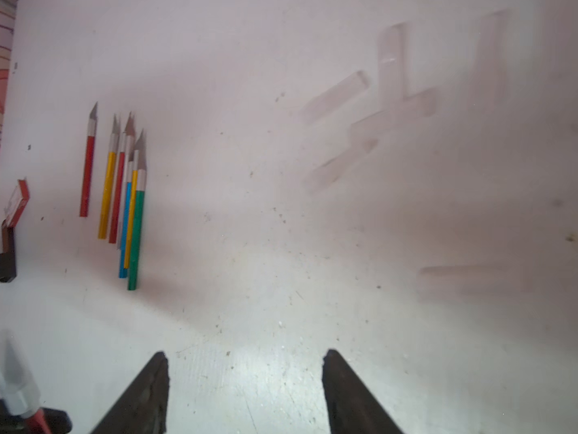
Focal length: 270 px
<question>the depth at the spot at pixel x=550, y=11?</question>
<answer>about 14.8 cm</answer>
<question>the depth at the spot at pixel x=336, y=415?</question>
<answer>about 8.7 cm</answer>
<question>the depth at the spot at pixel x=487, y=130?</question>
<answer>about 15.4 cm</answer>
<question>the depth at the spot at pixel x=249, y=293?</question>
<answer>about 20.3 cm</answer>
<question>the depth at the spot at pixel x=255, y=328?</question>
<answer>about 19.9 cm</answer>
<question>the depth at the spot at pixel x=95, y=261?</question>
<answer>about 28.9 cm</answer>
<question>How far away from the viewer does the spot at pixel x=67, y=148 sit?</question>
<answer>about 33.4 cm</answer>
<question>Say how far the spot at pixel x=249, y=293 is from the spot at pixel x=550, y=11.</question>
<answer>about 21.8 cm</answer>
